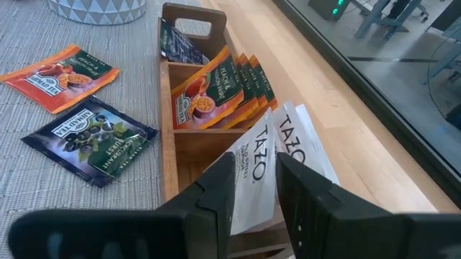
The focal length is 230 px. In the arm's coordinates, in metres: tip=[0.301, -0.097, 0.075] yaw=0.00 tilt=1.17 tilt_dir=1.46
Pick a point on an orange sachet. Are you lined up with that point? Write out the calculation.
Orange sachet: pixel (62, 75)
Where the gripper would land if lowered straight down: (245, 181)
Gap right in the image ≈ -0.157 m
Gap up in the image ≈ 0.128 m
Image right, in the arm's axes = (cos(yaw), sin(yaw)) = (cos(0.00), sin(0.00)) = (1.000, 0.000)
Image up, in the arm's axes = (-sin(yaw), cos(yaw)) = (0.000, 1.000)
Move = gap right * image right + gap up * image up = -0.157 * (1.000, 0.000) + 0.128 * (0.000, 1.000) = (-0.157, 0.128) m
Target = tip + move = (0.301, -0.097) + (-0.157, 0.128) = (0.144, 0.031) m
Distance to move = sqrt((-0.157)^2 + 0.128^2) = 0.203 m
Lined up (within 0.02 m)? 0.203 >= 0.02, so no
